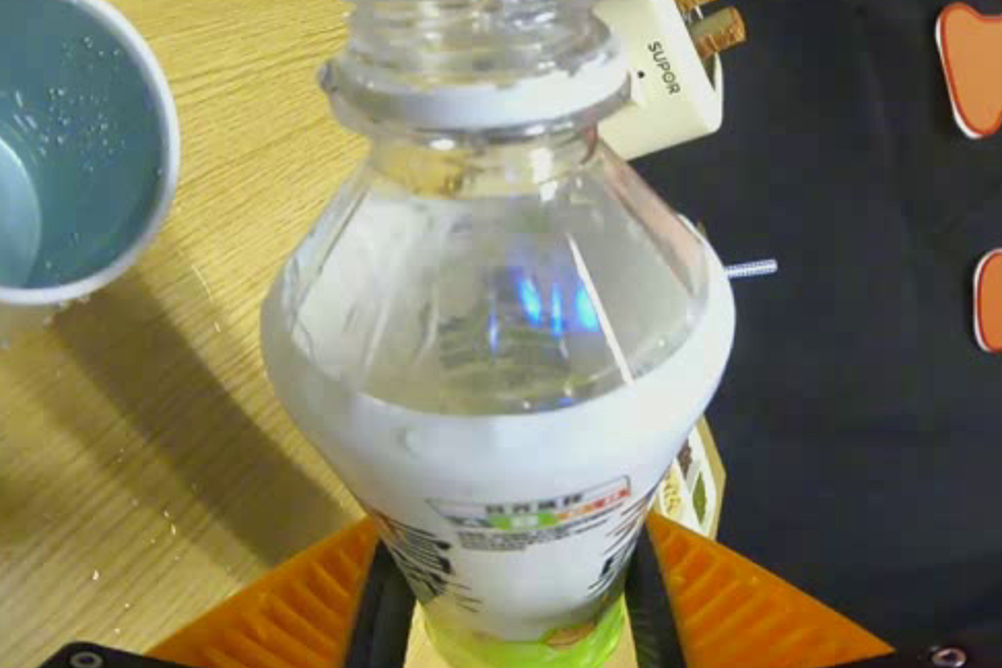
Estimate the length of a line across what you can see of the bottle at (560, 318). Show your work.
Physical size: about 5.6 cm
Edge pixels: (293, 251), (727, 360)
Apparent size = sqrt((727 - 293)^2 + (360 - 251)^2) = 447 px
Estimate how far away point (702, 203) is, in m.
0.684
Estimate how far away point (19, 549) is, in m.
0.156
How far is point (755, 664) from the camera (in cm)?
8.0
